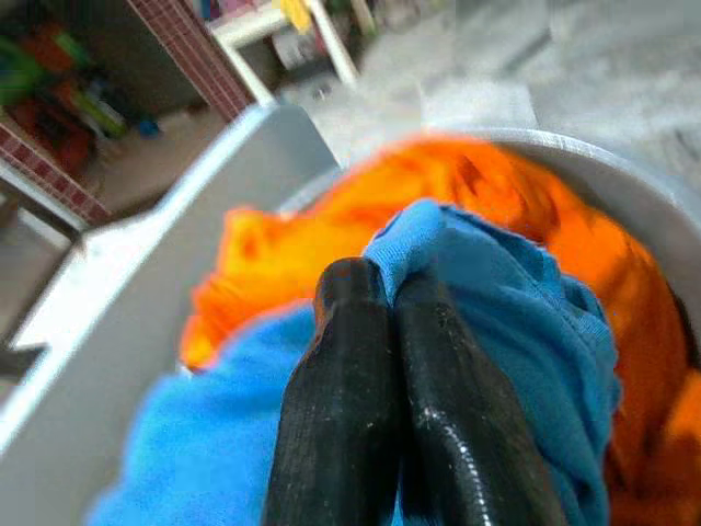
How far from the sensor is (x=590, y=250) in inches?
8.15

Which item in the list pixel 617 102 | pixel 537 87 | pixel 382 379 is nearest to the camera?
pixel 382 379

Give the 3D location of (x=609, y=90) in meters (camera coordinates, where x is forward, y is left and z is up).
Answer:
(1.094, -0.639, 0.430)

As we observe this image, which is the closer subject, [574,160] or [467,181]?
[467,181]

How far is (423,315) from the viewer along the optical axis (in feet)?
0.236

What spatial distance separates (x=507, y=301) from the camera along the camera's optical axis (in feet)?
0.377

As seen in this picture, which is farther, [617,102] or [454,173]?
[617,102]

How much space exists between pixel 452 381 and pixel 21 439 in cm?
31.8

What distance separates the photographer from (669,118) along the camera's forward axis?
0.966 metres

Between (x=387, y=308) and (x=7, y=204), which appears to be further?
(x=7, y=204)

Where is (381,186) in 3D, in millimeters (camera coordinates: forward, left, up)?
(234, -15, 40)

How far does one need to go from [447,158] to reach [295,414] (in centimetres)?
19.3

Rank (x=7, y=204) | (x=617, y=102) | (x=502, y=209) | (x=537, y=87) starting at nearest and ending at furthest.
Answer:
(x=502, y=209), (x=7, y=204), (x=617, y=102), (x=537, y=87)

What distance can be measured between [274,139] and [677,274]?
314 millimetres

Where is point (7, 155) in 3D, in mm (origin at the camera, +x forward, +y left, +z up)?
(963, 763, 236)

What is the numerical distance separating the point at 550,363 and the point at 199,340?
180 mm

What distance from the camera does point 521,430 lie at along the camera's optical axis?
0.057 m

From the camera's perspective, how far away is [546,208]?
8.67 inches

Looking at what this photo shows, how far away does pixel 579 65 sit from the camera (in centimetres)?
119.7

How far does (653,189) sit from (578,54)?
123.0cm

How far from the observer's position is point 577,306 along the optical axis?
14.7 centimetres

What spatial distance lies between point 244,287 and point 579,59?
52.17 inches

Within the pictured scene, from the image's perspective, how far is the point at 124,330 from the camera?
0.313 metres
